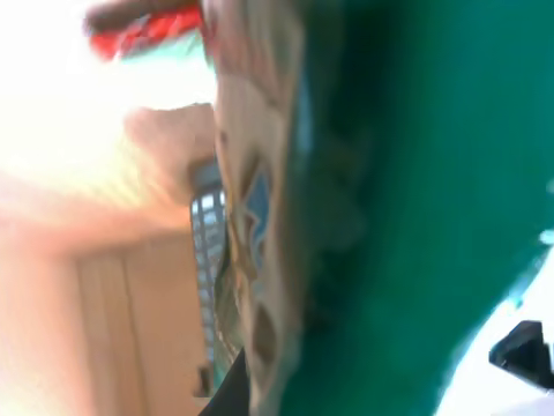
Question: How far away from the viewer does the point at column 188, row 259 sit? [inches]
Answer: 35.7 in

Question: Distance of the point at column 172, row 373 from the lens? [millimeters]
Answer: 874 mm

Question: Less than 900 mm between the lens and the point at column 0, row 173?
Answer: yes

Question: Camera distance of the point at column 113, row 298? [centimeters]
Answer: 89.9 cm

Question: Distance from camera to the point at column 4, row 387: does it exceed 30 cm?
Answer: yes

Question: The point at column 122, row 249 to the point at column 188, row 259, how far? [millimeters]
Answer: 155 mm

